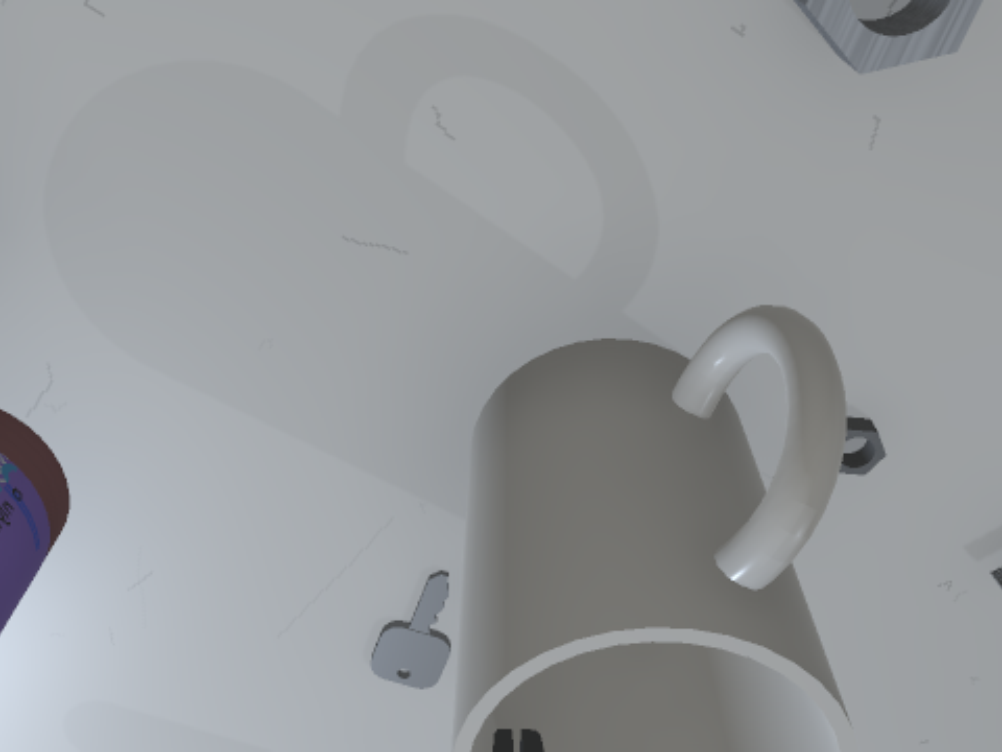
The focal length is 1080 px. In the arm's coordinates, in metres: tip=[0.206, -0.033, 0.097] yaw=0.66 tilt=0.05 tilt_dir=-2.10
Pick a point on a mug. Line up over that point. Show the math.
Mug: pixel (648, 554)
Spot straight below the gripper: (512, 260)
Offset right in the image ~ 0.024 m
Offset up in the image ~ -0.020 m
Image right, in the arm's axes = (cos(yaw), sin(yaw)) = (cos(0.66), sin(0.66)) = (0.790, 0.613)
Image up, in the arm's axes = (-sin(yaw), cos(yaw)) = (-0.613, 0.790)
Move = offset right * image right + offset up * image up = 0.024 * (0.790, 0.613) + (-0.020) * (-0.613, 0.790) = (0.031, -0.001) m
Goal = tip + move = (0.206, -0.033) + (0.031, -0.001) = (0.237, -0.034) m
Length of the move = sqrt(0.031**2 + (-0.001)**2) = 0.031 m
Lined up already (within 0.02 m)? 0.031 >= 0.02, so no
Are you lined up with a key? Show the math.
Key: pixel (416, 642)
Spot straight below the gripper: (512, 260)
Offset right in the image ~ -0.023 m
Offset up in the image ~ -0.119 m
Image right, in the arm's axes = (cos(yaw), sin(yaw)) = (cos(0.66), sin(0.66)) = (0.790, 0.613)
Image up, in the arm's axes = (-sin(yaw), cos(yaw)) = (-0.613, 0.790)
Move = offset right * image right + offset up * image up = -0.023 * (0.790, 0.613) + (-0.119) * (-0.613, 0.790) = (0.055, -0.108) m
Goal = tip + move = (0.206, -0.033) + (0.055, -0.108) = (0.261, -0.141) m
Length of the move = sqrt(0.055**2 + (-0.108)**2) = 0.121 m
Lined up (within 0.02 m)? 0.121 >= 0.02, so no
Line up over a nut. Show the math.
Nut: pixel (867, 452)
Spot straight below the gripper: (512, 260)
Offset right in the image ~ 0.091 m
Offset up in the image ~ -0.047 m
Image right, in the arm's axes = (cos(yaw), sin(yaw)) = (cos(0.66), sin(0.66)) = (0.790, 0.613)
Image up, in the arm's axes = (-sin(yaw), cos(yaw)) = (-0.613, 0.790)
Move = offset right * image right + offset up * image up = 0.091 * (0.790, 0.613) + (-0.047) * (-0.613, 0.790) = (0.101, 0.019) m
Goal = tip + move = (0.206, -0.033) + (0.101, 0.019) = (0.307, -0.014) m
Length of the move = sqrt(0.101**2 + 0.019**2) = 0.103 m
Lined up already (within 0.02 m)? 0.103 >= 0.02, so no
